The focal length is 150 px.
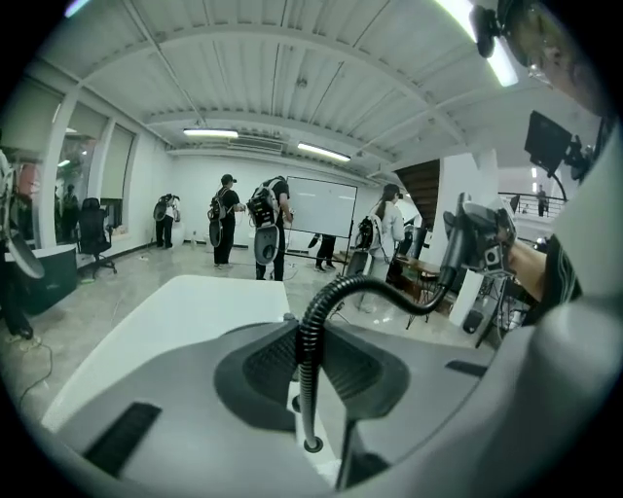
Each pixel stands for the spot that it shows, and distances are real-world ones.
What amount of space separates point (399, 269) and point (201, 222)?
15.832 feet

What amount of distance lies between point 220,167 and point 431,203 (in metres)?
5.681

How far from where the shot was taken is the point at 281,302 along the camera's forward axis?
0.811 meters

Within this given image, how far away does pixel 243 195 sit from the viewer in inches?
139.07

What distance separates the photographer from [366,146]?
2.569 meters

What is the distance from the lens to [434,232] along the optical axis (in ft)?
6.959

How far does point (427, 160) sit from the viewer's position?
7.066 feet

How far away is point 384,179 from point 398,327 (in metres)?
4.068

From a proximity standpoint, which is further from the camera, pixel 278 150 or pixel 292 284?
pixel 278 150

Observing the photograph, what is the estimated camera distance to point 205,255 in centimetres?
284.1

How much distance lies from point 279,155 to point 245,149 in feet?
2.766

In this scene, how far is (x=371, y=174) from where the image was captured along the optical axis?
141.52 inches

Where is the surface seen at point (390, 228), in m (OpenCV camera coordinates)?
(0.883, -0.224, 1.465)

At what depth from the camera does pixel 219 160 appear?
317.6 centimetres

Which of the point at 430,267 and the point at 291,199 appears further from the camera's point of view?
the point at 291,199

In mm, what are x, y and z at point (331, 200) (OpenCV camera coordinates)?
(359, -783, 2314)

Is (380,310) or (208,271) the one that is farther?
(208,271)

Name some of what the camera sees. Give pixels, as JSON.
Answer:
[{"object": "hose", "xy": [310, 360]}]
